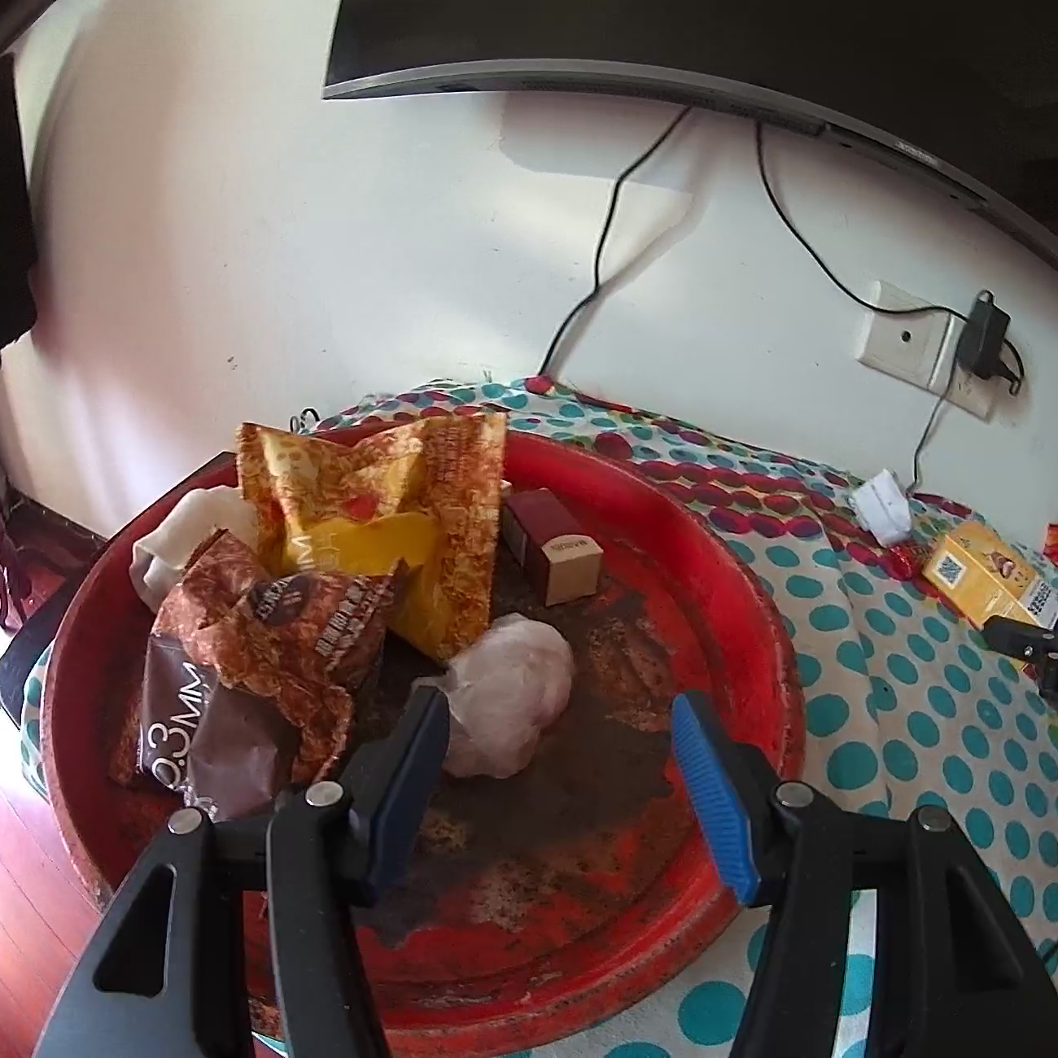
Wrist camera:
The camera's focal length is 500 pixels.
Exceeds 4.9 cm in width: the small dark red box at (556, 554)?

no

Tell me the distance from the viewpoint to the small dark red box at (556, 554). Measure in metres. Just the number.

0.232

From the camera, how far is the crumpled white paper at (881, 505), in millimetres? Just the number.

328

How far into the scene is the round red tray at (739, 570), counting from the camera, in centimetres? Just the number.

22.8

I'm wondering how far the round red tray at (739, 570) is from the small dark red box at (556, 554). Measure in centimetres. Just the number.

8.8

